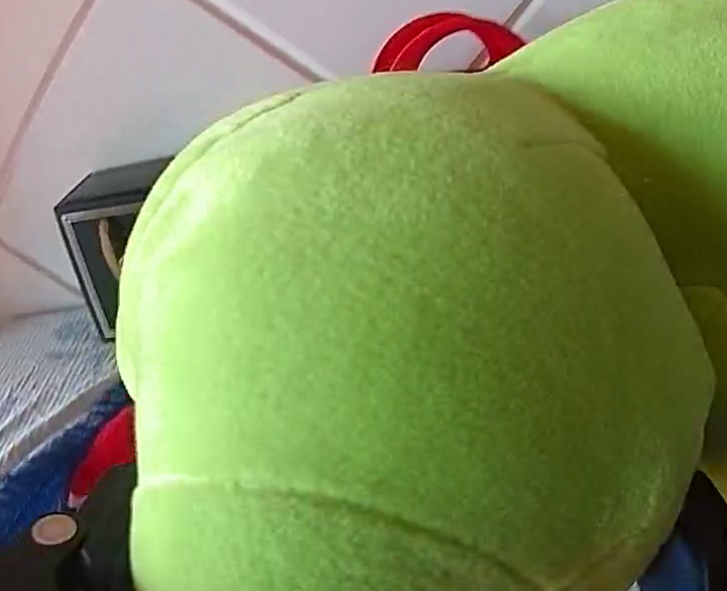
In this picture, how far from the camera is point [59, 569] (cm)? From where the picture was taken, point [59, 569] is about 6.9 cm away.
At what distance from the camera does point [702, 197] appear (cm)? In this image, the depth of point [702, 197] is roughly 9.5 cm.
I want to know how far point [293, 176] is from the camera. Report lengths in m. From the viewpoint of this photo, point [293, 176] is 0.076 m away.
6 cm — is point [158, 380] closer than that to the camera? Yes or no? No
